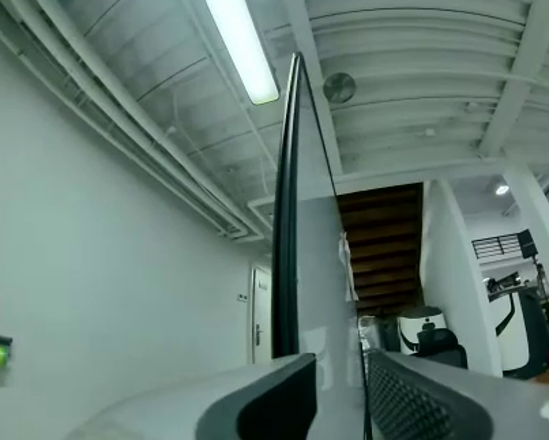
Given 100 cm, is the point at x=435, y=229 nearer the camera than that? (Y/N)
N
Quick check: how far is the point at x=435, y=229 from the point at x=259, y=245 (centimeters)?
280.7 cm
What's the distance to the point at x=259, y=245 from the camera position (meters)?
3.714 m
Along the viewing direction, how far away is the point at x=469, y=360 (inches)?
43.6 in
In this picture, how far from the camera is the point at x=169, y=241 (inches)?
81.7 in
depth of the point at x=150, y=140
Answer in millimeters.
1653 mm
